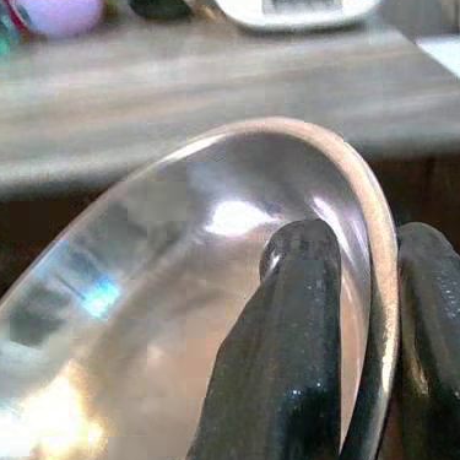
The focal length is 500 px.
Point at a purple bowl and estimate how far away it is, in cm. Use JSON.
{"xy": [52, 3], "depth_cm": 80.8}
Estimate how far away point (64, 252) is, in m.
0.19
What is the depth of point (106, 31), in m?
0.91
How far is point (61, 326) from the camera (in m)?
0.19
